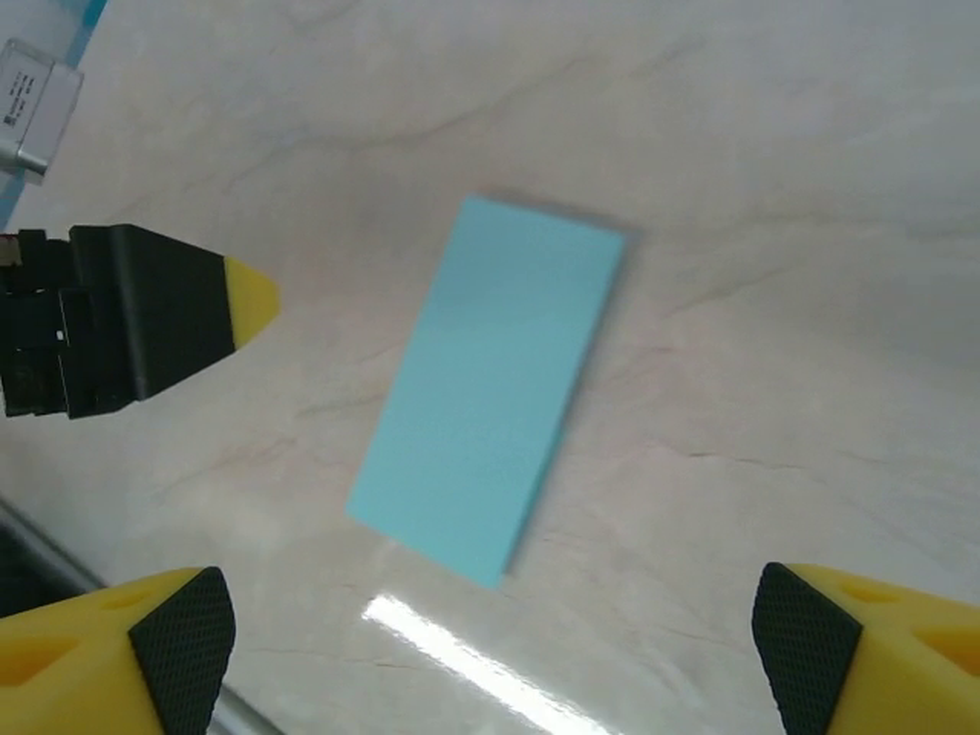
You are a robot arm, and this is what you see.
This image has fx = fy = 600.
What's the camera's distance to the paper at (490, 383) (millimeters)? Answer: It's roughly 331 millimeters from the lens.
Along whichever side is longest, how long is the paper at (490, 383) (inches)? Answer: Around 7.9 inches long.
